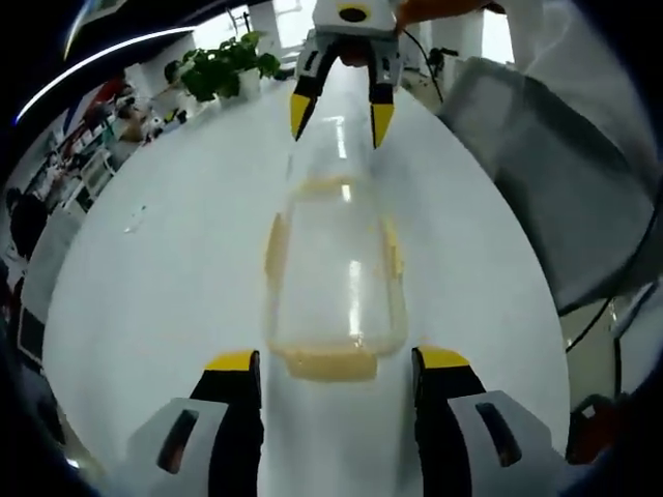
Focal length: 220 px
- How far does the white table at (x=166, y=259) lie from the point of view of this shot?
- That's 8.5 inches.
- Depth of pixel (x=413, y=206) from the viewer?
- About 8.8 inches.
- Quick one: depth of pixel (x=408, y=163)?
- I'd estimate 10.7 inches.
